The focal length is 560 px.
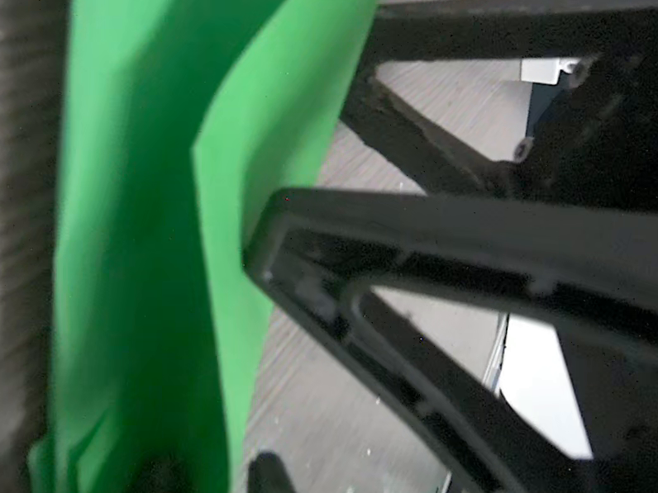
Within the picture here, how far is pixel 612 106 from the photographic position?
12.1cm

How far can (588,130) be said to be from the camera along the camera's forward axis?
0.410 ft

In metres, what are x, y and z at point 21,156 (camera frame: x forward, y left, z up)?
(0.057, 0.035, 0.009)

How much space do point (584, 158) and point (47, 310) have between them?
0.361 ft

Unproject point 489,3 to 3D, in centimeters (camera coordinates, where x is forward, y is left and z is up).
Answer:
(10.7, -2.9, 4.3)

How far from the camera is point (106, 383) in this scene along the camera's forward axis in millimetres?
74

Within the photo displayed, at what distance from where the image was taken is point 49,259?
2.53 inches

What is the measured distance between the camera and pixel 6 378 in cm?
6.3

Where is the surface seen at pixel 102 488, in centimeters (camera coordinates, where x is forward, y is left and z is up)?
(7.9, 3.3, -3.2)

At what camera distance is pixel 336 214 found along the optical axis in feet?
0.223

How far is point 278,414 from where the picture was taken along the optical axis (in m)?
0.145

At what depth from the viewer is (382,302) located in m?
0.080

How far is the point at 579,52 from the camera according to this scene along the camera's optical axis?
4.44 inches
